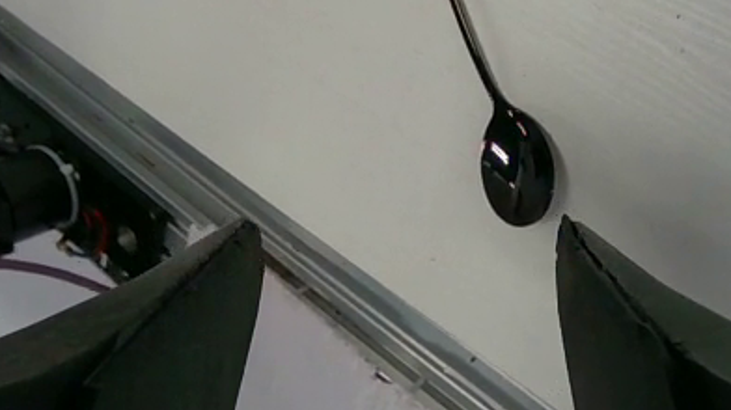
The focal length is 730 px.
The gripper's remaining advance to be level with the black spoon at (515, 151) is 5.0 inches.
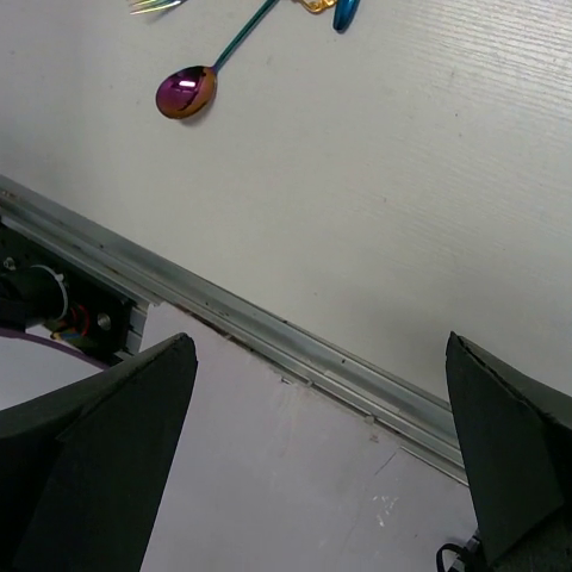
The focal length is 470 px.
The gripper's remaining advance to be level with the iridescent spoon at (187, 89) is 11.2 inches.
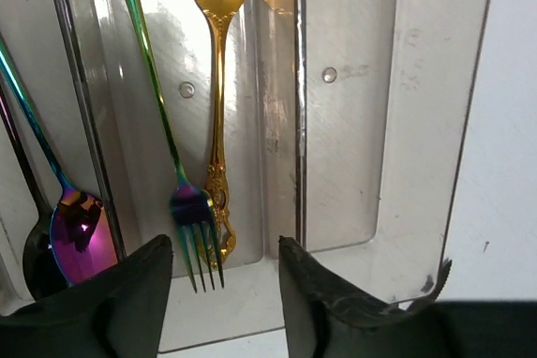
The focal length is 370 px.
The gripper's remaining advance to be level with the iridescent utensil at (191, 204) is 2.0 inches.
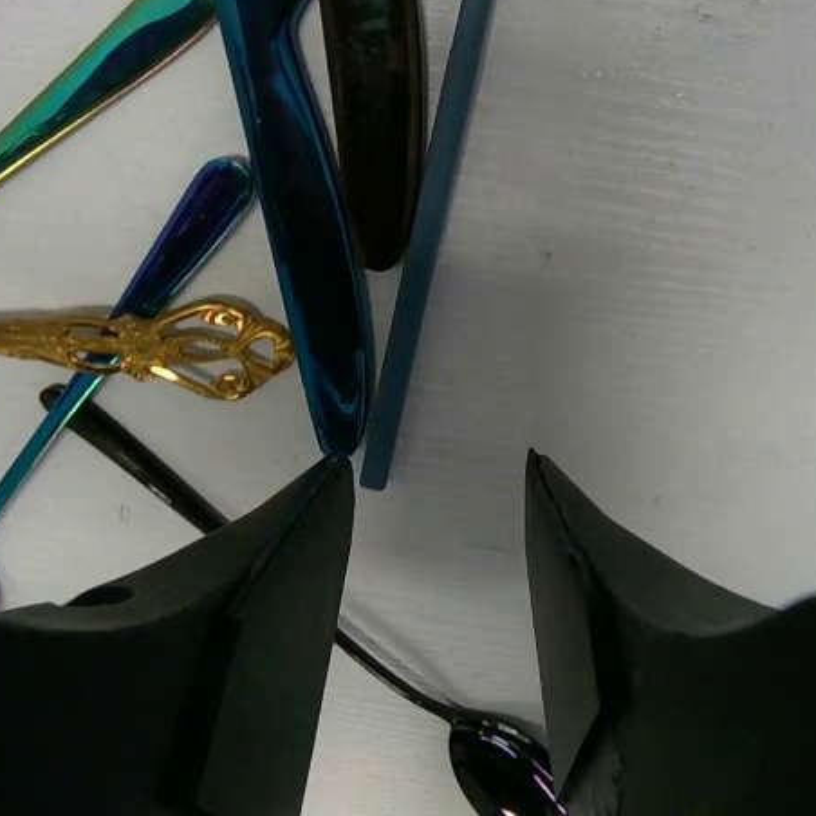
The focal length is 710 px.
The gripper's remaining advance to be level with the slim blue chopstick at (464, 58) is 1.9 inches.
